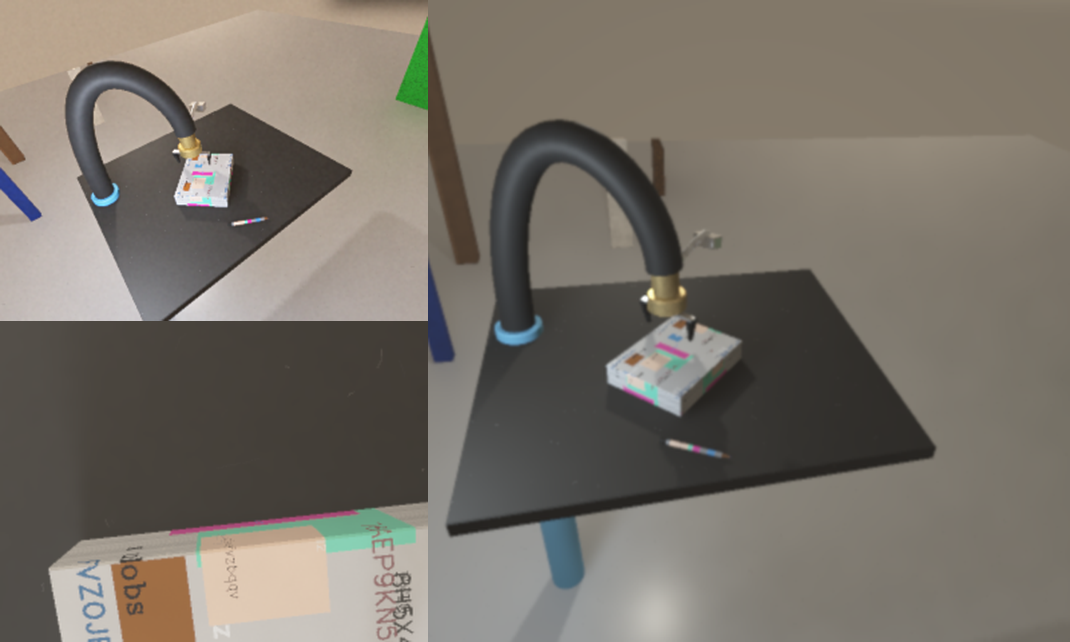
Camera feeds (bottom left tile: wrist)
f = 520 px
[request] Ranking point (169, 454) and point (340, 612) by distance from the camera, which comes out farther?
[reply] point (169, 454)
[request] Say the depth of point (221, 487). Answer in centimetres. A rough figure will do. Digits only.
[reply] 20
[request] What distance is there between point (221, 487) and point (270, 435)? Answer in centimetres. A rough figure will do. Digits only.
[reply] 3
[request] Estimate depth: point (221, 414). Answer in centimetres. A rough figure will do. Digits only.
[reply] 20
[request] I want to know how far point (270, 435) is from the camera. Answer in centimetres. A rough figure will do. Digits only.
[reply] 20
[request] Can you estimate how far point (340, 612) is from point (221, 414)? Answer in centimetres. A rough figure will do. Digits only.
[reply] 9
